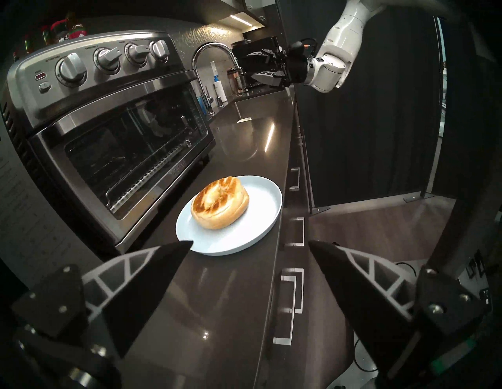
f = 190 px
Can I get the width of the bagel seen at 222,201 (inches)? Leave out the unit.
3.7

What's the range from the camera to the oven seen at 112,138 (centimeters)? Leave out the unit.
26.6

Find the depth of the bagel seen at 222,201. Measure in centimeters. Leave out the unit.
29.5

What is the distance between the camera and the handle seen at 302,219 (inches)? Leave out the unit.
24.4

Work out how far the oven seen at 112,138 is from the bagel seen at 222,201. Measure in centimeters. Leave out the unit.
19.6

